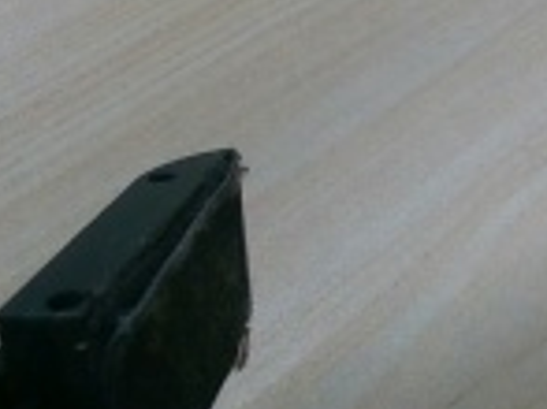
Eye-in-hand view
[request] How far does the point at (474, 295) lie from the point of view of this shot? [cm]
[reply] It's roughly 13.4cm from the lens.
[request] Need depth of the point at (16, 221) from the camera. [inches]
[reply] I'd say 5.9in.
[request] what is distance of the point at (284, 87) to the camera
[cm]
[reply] About 15.8cm.
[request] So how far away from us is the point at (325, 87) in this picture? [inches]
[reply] It's 6.2in away.
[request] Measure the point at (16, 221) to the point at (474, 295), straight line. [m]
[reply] approx 0.078m
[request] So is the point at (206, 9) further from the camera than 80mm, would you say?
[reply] yes
